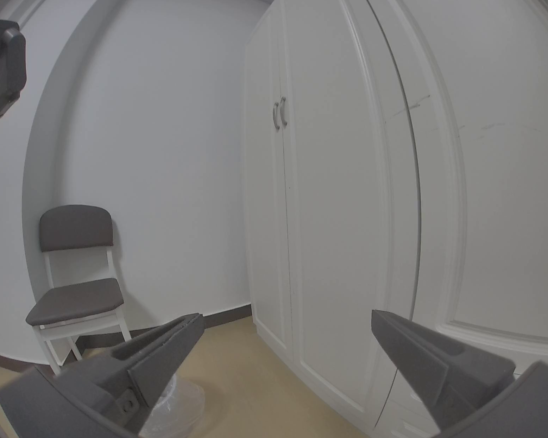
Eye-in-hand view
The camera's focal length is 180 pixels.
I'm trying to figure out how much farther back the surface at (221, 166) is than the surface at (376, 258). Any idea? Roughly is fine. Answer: About 749 mm.
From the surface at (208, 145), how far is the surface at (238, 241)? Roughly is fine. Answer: About 616 mm, straight-line.
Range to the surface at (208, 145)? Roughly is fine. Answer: I'd say 1028 mm.
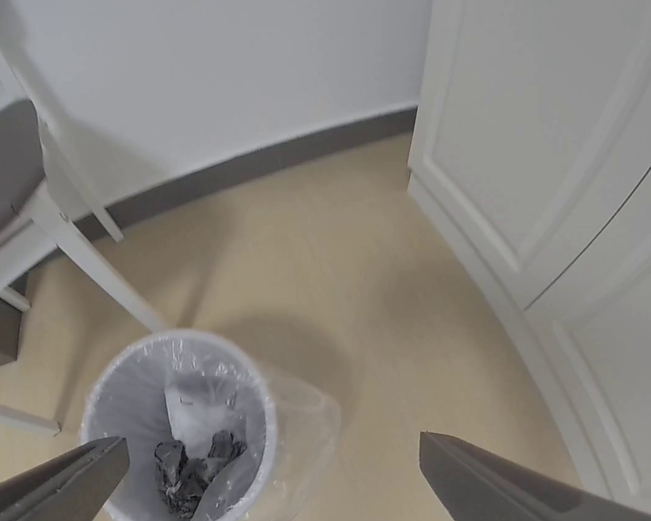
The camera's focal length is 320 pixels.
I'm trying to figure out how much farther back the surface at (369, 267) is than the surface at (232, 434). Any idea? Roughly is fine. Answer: About 333 mm.
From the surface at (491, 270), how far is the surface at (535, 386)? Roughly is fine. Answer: About 235 mm, straight-line.
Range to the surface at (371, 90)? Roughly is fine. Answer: I'd say 778 mm.
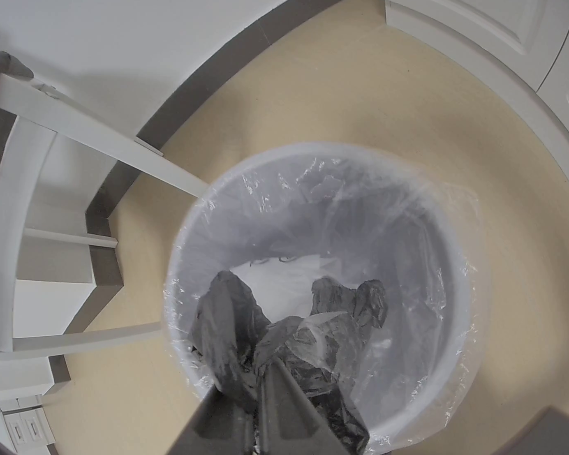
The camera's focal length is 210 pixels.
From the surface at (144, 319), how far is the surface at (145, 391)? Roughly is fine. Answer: About 230 mm, straight-line.
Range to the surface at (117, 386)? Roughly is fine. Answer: I'd say 466 mm.
